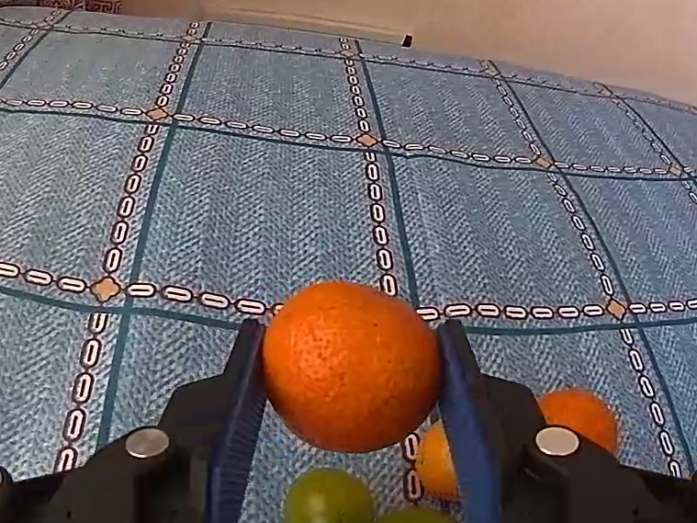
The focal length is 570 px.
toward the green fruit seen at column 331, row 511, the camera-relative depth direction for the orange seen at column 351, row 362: farther
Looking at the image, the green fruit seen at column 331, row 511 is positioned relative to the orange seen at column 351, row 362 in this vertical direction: down.
